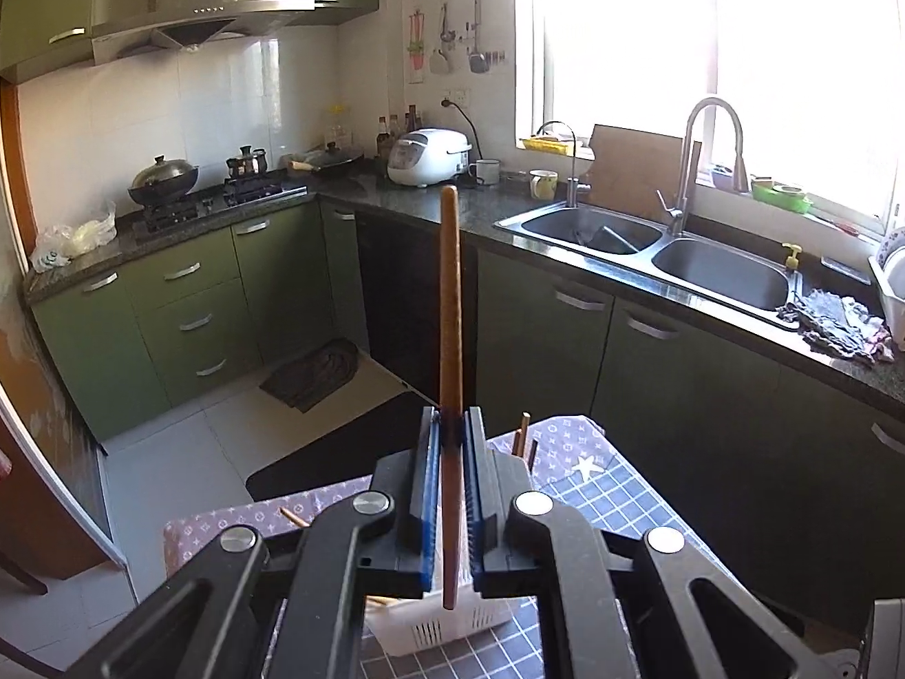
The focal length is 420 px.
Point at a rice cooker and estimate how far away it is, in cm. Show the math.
Position in the image: (427, 157)
Endpoints: (389, 155), (467, 159)
Size in pixels = √((467 - 389)² + (159 - 155)²) = 78 px
Physical size ≈ 30.7 cm
Distance from the camera = focal length × physical size / size in pixels = 420 × 30.7 / 78 = 165.3 cm
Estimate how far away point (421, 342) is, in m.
1.513
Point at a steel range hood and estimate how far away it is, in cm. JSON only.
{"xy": [224, 4], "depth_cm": 111.0}
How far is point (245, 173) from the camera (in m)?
1.637
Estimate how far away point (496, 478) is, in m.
0.092
